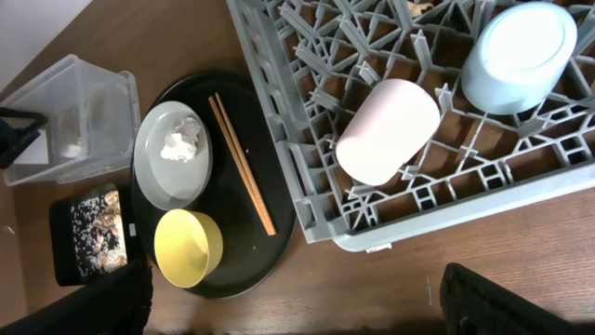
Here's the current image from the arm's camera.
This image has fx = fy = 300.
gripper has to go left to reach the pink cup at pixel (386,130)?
no

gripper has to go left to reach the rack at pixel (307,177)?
no

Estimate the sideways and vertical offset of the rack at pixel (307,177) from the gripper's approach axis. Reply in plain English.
The gripper should go 12 mm right and 79 mm down.

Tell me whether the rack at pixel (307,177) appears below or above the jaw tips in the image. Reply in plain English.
The rack at pixel (307,177) appears above the jaw tips in the image.

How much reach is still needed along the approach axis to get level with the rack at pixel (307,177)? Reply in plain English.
Around 230 mm forward.

